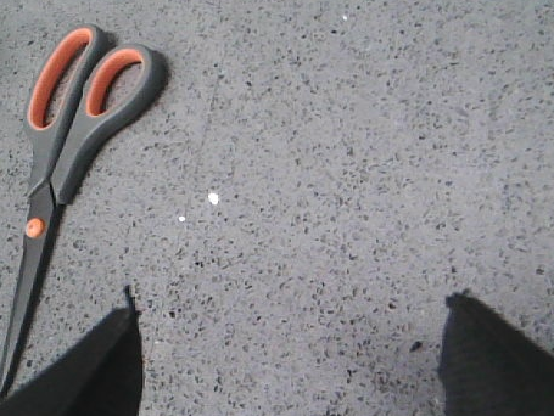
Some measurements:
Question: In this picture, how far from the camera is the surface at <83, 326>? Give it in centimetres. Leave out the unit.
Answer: 27.9

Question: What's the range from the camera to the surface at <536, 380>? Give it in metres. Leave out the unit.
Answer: 0.082

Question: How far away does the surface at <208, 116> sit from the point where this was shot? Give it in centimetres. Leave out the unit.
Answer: 30.1

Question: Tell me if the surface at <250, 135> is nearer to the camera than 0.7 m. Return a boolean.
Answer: true

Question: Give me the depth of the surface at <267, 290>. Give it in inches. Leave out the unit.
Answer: 10.0

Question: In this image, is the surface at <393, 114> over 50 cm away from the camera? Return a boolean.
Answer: false

